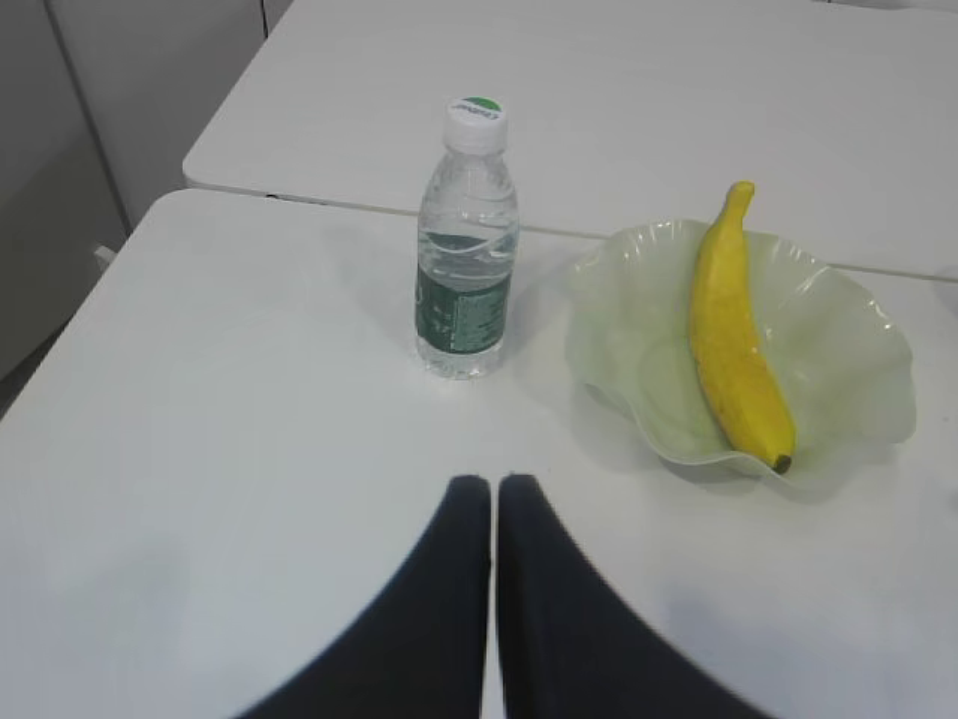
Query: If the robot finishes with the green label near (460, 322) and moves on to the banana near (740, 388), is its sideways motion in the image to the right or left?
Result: right
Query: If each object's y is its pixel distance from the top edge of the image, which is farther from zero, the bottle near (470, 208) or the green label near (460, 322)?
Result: the green label
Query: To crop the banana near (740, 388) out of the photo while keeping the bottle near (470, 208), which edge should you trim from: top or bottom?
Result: bottom
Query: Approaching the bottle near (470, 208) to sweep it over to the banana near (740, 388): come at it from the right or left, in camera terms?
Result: left
